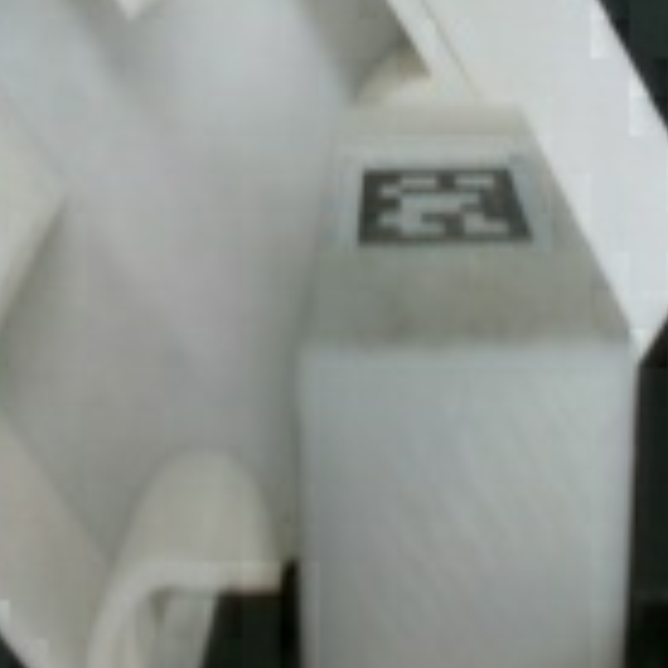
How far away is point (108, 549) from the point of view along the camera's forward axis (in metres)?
0.178

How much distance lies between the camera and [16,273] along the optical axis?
153 mm

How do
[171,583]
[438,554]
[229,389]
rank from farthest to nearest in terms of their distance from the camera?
[229,389] → [171,583] → [438,554]

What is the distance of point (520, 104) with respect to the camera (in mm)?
126

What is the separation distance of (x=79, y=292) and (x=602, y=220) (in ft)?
0.351

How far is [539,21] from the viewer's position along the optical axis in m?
0.123

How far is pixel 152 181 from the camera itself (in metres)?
0.162

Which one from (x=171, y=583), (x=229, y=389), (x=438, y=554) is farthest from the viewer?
(x=229, y=389)

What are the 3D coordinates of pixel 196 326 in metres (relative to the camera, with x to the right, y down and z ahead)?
(-0.029, -0.001, 0.167)

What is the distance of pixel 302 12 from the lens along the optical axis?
6.04 inches

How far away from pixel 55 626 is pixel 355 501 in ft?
0.355

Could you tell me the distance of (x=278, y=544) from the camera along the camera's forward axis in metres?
0.175

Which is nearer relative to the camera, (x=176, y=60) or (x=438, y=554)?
(x=438, y=554)

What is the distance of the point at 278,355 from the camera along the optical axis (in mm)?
167

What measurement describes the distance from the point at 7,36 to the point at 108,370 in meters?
0.043

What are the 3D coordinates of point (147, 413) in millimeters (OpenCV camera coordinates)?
(-40, 10, 172)

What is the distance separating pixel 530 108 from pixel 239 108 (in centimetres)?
6.2

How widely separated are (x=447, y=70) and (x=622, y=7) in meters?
0.049

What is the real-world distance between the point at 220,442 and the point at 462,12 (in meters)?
0.079

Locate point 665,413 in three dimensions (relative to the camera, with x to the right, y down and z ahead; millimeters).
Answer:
(74, 10, 167)

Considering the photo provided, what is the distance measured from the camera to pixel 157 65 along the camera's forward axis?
157mm

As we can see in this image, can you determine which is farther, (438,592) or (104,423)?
(104,423)

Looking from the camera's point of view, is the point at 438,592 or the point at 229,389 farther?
the point at 229,389
